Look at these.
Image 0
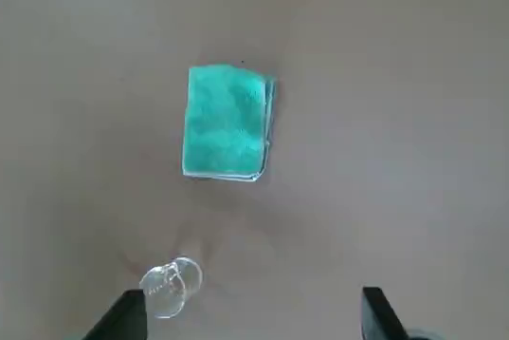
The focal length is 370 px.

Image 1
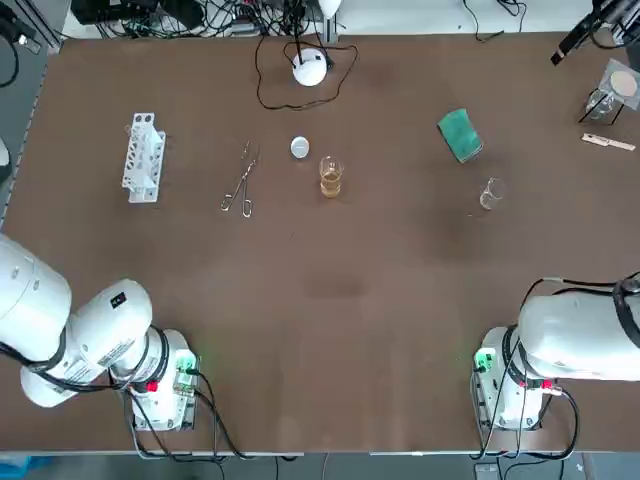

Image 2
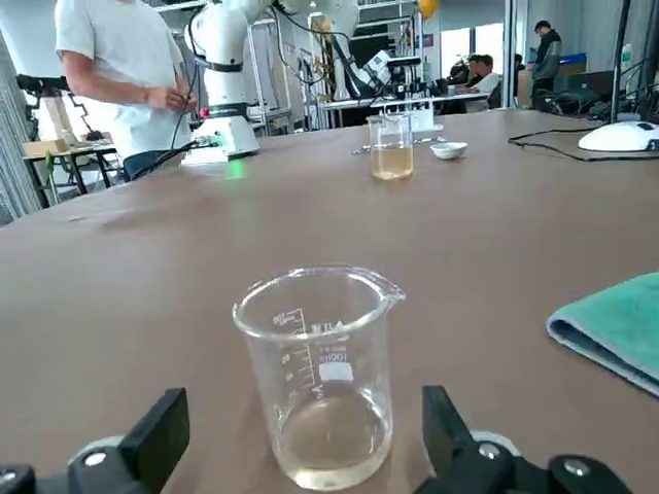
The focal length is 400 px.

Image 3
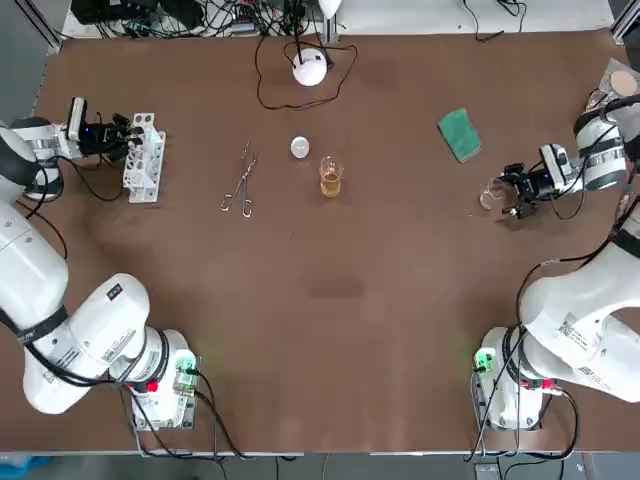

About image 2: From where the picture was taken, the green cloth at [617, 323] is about 0.213 meters away.
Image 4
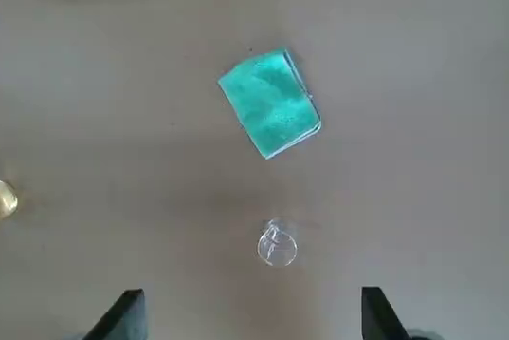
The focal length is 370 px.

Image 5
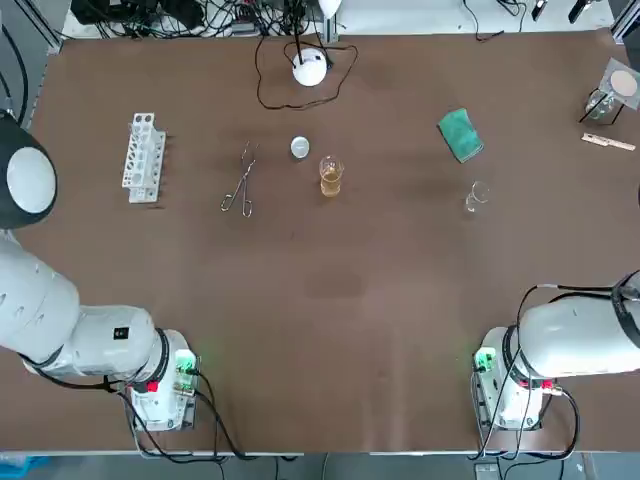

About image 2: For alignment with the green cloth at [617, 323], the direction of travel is right.
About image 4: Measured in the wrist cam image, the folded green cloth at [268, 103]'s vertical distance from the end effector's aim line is 0.094 meters up.
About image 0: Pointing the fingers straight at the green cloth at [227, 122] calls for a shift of 0.059 meters left and 0.066 meters up.
